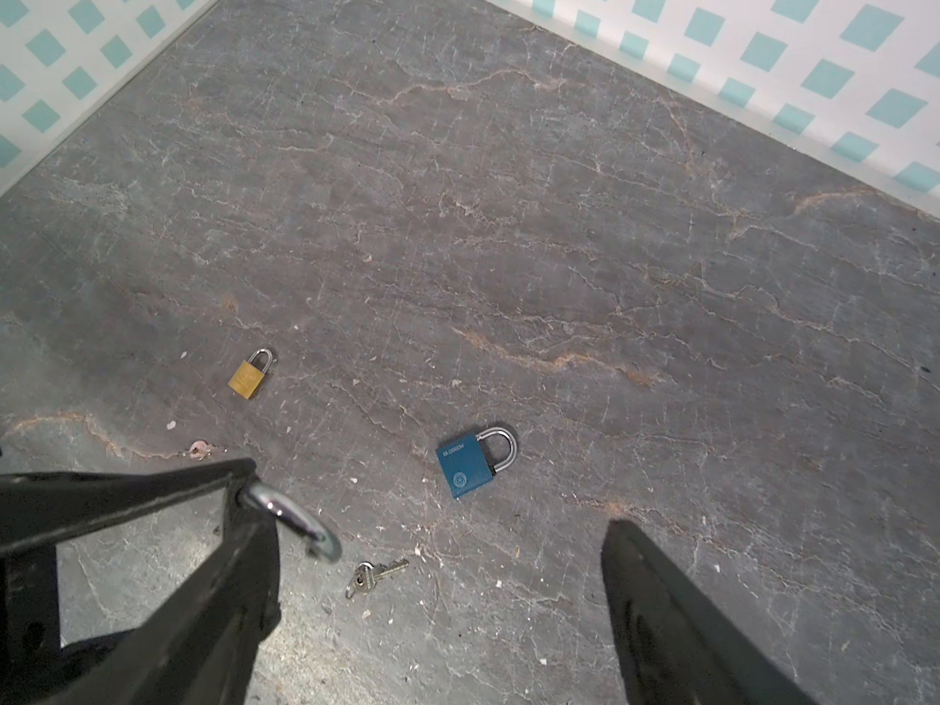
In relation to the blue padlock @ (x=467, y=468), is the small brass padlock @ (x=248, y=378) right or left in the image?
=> Left.
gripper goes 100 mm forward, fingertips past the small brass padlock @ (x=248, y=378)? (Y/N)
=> N.
